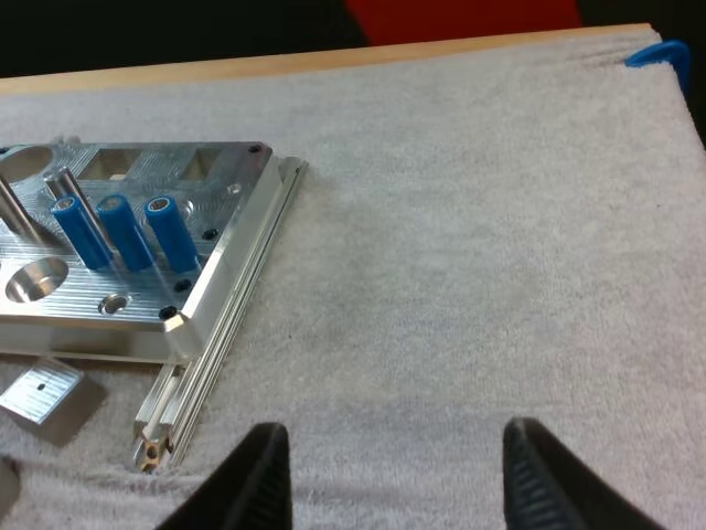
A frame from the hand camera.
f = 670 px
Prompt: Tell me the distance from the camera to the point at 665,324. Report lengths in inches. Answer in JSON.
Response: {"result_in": 15.7}

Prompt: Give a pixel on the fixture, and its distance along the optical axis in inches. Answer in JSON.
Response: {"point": [149, 303], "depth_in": 15.6}

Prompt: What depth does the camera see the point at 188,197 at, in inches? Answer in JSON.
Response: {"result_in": 18.4}

